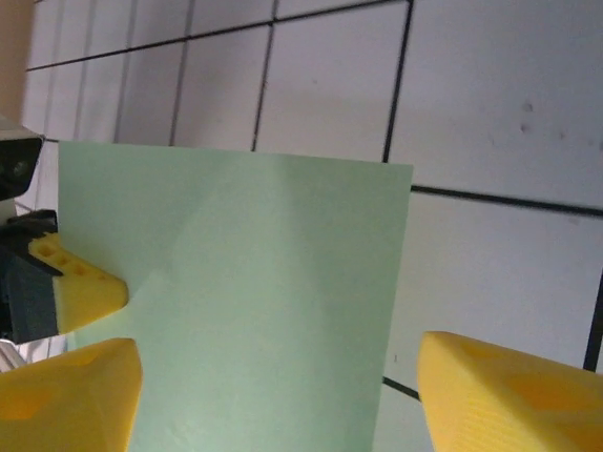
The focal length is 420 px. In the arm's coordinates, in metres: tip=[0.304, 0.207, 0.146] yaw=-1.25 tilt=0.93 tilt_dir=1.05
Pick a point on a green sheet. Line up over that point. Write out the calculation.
Green sheet: pixel (163, 221)
Where the gripper would land: (468, 313)
Gap right in the picture ≈ -0.118 m
Gap up in the picture ≈ 0.048 m
Picture right, in the arm's axes = (cos(yaw), sin(yaw)) = (cos(-1.25), sin(-1.25)) = (0.315, -0.949)
Picture up, in the arm's axes = (-sin(yaw), cos(yaw)) = (0.949, 0.315)
Move = gap right × picture right + gap up × picture up = -0.118 × (0.315, -0.949) + 0.048 × (0.949, 0.315) = (0.008, 0.127) m
Goal = tip + move = (0.304, 0.207) + (0.008, 0.127) = (0.312, 0.334) m
Distance to move = √(0.008² + 0.127²) = 0.127 m
Already lined up (within 0.02 m)? 0.127 ≥ 0.02, so no
